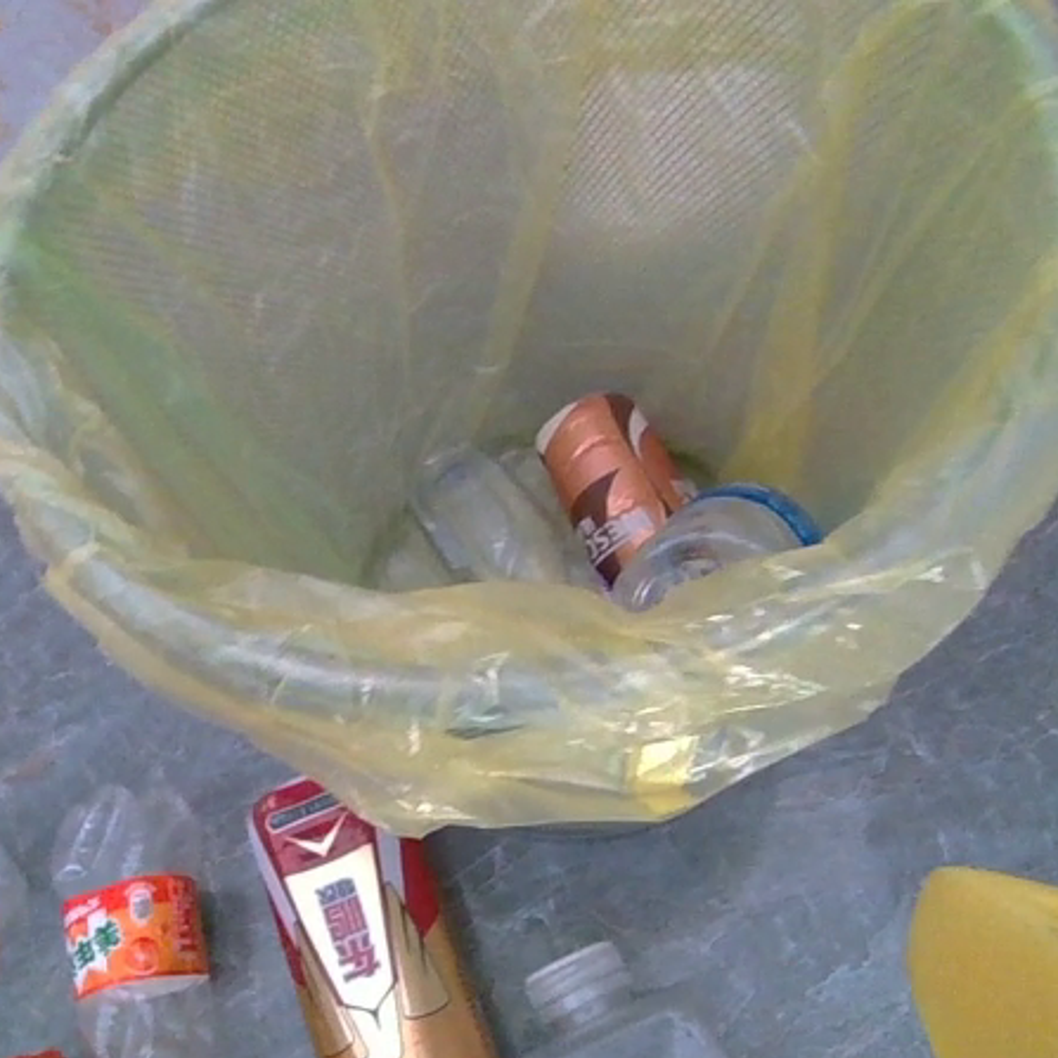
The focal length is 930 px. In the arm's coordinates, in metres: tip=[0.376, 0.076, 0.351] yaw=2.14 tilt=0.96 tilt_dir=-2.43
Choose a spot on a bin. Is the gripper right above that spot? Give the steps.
Bin: at (299, 247)
Going straight down, the gripper lands at: (610, 1011)
Gap right in the image ~ -0.085 m
Gap up in the image ~ 0.254 m
Image right, in the arm's axes = (cos(yaw), sin(yaw)) = (cos(2.14), sin(2.14)) = (-0.539, 0.842)
Image up, in the arm's axes = (-sin(yaw), cos(yaw)) = (-0.842, -0.539)
Move = gap right * image right + gap up * image up = -0.085 * (-0.539, 0.842) + 0.254 * (-0.842, -0.539) = (-0.168, -0.208) m
New position = tip + move = (0.376, 0.076) + (-0.168, -0.208) = (0.208, -0.132) m
Length of the move = sqrt((-0.168)**2 + (-0.208)**2) = 0.267 m
Lined up (within 0.02 m)? 0.267 >= 0.02, so no
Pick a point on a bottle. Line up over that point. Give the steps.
Bottle: at (124, 865)
Going straight down, the gripper lands at: (610, 1011)
Gap right in the image ~ -0.201 m
Gap up in the image ~ 0.059 m
Image right, in the arm's axes = (cos(yaw), sin(yaw)) = (cos(2.14), sin(2.14)) = (-0.539, 0.842)
Image up, in the arm's axes = (-sin(yaw), cos(yaw)) = (-0.842, -0.539)
Move = gap right * image right + gap up * image up = -0.201 * (-0.539, 0.842) + 0.059 * (-0.842, -0.539) = (0.059, -0.201) m
New position = tip + move = (0.376, 0.076) + (0.059, -0.201) = (0.435, -0.125) m
Length of the move = sqrt(0.059**2 + (-0.201)**2) = 0.209 m
Lined up before the move (within 0.02 m)? 0.209 >= 0.02, so no
